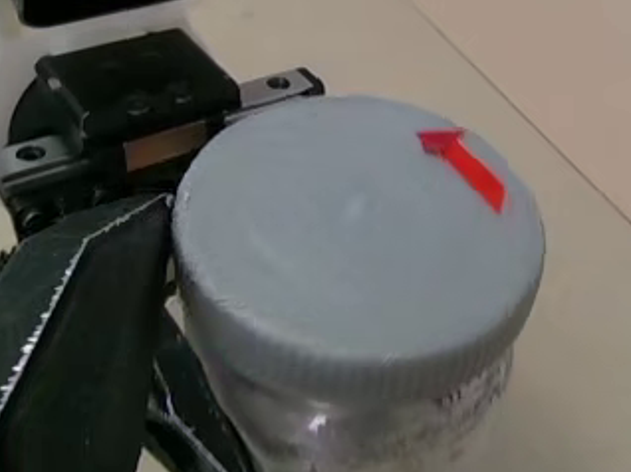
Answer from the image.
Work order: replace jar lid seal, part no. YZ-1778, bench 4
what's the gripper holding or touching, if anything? It seems to be touching or right up against the jar with the grey screw lid.
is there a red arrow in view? Yes, there's a red arrow in view.
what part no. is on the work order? The part number is YZ-1778.
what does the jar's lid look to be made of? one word Plastic
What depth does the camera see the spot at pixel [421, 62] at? 20.8 in
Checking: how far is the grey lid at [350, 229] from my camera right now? 3.9 in
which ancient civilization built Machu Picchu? The Inca
